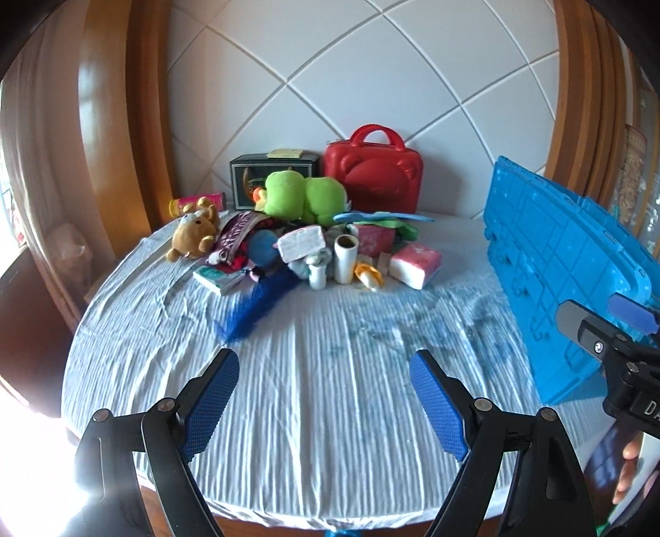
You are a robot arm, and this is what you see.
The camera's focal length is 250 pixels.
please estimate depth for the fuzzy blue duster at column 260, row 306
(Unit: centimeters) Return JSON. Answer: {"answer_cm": 47.6}
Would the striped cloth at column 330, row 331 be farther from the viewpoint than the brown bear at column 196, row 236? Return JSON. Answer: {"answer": false}
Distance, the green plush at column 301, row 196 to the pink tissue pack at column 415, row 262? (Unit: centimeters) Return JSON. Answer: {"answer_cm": 30.2}
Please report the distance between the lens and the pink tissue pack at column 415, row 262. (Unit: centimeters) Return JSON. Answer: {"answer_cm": 52.5}
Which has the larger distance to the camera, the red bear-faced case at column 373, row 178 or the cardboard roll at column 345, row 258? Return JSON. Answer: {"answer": "red bear-faced case"}
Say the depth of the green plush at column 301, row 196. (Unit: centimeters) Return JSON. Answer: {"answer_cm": 58.0}
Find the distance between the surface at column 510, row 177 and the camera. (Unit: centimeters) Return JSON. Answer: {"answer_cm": 44.4}
